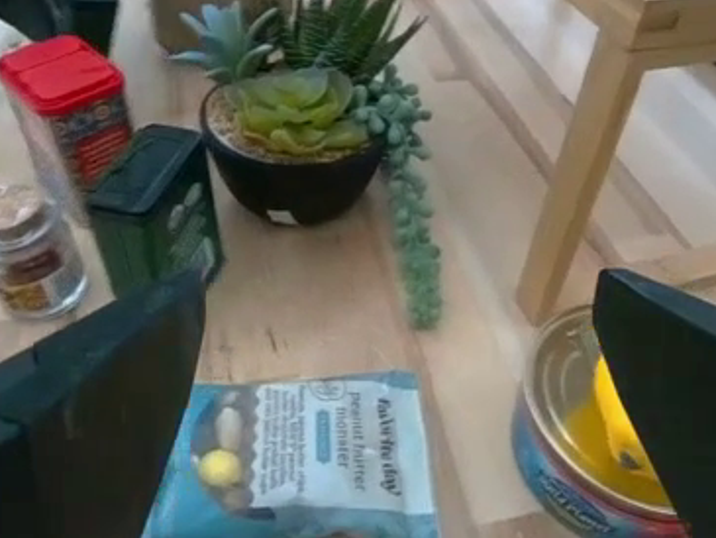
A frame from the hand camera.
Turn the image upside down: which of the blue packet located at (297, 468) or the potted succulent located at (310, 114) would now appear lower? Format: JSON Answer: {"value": "the potted succulent"}
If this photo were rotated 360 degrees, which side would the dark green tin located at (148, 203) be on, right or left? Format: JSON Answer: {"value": "left"}
